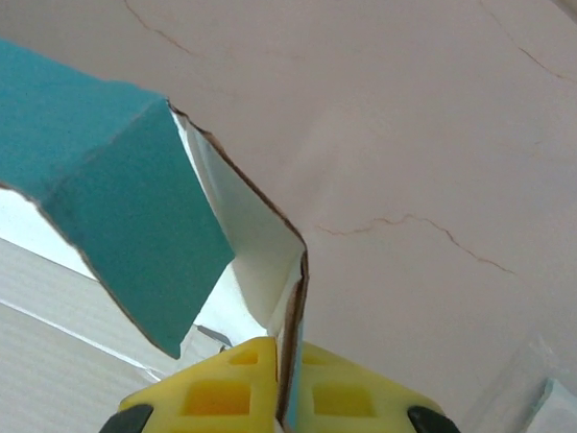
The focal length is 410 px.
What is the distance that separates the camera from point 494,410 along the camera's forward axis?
0.215 meters

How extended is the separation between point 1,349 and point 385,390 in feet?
0.585

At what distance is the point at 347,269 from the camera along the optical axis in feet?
0.730

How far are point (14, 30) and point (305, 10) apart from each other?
0.585ft

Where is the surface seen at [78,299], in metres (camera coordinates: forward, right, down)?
(0.187, -0.098, 0.039)

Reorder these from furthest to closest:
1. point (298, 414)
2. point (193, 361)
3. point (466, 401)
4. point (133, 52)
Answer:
point (133, 52)
point (466, 401)
point (193, 361)
point (298, 414)

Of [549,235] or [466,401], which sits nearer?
[466,401]

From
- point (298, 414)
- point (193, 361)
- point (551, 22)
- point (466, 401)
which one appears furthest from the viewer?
point (551, 22)

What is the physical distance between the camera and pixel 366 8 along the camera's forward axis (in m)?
0.290

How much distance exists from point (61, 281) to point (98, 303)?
0.021 metres

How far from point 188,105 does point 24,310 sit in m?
0.134

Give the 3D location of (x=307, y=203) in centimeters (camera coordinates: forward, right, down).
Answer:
(23.0, 1.0, -0.7)

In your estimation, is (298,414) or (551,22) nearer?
(298,414)

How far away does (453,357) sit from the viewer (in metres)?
0.219

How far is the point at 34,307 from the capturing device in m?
0.182

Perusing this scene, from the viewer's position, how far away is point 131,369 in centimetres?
18.3

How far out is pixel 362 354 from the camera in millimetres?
209

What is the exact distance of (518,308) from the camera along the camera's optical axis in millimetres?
238

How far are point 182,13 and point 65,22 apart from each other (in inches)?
2.70

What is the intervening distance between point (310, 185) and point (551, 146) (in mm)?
179

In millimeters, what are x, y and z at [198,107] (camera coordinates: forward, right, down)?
(234, -52, -63)

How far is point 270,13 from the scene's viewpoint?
0.269 metres

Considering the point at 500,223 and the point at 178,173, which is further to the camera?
the point at 500,223
